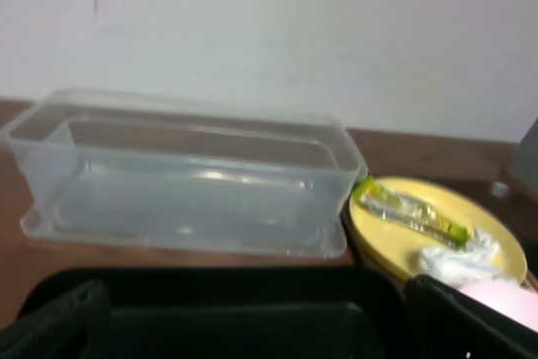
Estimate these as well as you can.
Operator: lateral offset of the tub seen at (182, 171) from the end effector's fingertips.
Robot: 6.0 centimeters to the left.
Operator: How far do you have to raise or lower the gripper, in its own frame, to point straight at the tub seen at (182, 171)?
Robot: 4.1 centimeters down.
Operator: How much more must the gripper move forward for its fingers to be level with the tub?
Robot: 17.7 centimeters.
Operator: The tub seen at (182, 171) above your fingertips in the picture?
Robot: Yes.
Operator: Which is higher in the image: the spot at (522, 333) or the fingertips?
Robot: The fingertips.
